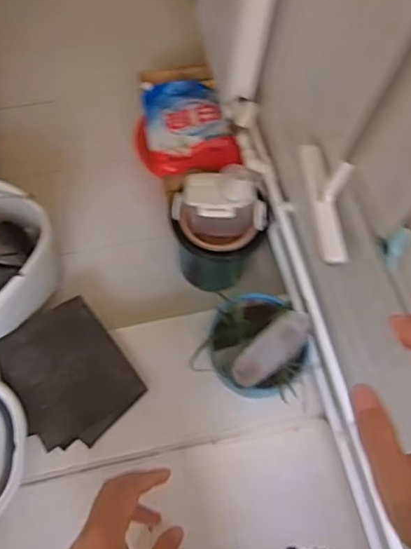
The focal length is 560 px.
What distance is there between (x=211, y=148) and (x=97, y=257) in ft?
1.548

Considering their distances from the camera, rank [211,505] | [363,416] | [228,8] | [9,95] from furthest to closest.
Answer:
[9,95] → [211,505] → [228,8] → [363,416]

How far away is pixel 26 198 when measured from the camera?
1326mm

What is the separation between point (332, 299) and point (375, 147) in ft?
1.680

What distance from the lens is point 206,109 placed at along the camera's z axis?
5.292 ft

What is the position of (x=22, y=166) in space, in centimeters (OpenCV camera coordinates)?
(-81.8, -48.3, 239.7)

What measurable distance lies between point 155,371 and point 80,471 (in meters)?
0.264

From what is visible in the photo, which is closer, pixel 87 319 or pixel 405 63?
pixel 405 63

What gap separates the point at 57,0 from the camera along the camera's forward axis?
7.094 ft

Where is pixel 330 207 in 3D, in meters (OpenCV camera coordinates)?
(0.235, -0.130, 1.064)

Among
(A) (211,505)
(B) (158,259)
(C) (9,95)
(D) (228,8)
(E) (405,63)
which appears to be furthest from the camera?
(C) (9,95)

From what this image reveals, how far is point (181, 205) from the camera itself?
1.348 meters

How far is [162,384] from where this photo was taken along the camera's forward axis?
1.362 metres

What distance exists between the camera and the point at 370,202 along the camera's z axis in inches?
37.80

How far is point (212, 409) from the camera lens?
4.516ft

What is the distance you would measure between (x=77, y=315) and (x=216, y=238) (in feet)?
1.271

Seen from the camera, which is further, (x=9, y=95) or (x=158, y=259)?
(x=9, y=95)

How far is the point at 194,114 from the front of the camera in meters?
1.600

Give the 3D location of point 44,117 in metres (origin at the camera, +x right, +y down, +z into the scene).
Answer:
(-0.718, -0.700, 2.371)

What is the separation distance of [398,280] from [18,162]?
1930 millimetres

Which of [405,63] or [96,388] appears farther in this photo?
[96,388]

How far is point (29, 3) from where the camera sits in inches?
85.37

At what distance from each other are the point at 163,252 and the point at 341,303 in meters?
0.558
